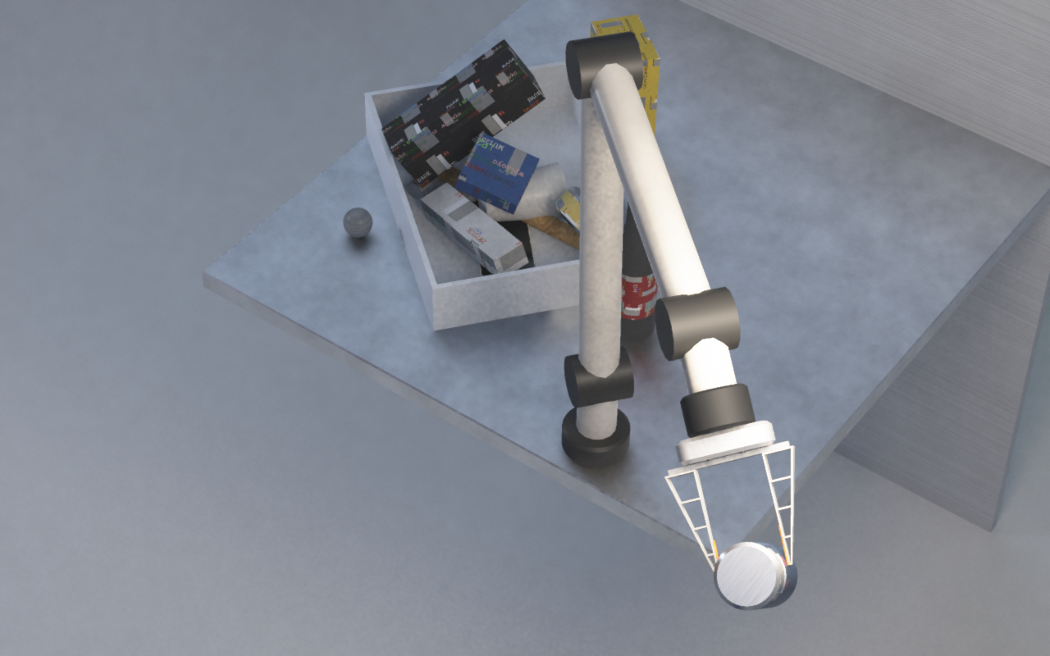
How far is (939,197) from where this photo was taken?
344.5 cm

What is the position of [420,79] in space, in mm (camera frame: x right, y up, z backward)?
(-199, 473, -4798)

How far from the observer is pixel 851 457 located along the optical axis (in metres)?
4.121

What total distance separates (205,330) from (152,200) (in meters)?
0.351

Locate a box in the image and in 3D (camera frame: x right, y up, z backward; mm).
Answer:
(463,113), at (-82, 286, -3351)

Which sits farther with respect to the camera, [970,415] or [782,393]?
[970,415]

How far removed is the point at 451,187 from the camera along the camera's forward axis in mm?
3370

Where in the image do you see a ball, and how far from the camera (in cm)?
(358, 222), 334.2 cm

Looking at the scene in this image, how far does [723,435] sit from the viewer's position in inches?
98.41

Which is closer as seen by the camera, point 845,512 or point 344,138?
point 845,512

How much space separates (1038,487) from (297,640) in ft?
4.029

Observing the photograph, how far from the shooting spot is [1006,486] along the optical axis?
4.092 m

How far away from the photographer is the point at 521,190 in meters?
3.315

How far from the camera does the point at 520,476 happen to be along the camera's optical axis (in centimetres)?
409.1

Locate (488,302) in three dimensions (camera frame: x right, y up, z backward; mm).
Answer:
(-47, 32, -3239)

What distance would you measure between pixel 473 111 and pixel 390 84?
1.457 m

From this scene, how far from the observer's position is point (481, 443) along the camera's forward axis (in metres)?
4.141

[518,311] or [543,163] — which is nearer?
[518,311]

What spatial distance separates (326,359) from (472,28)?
93.4 centimetres
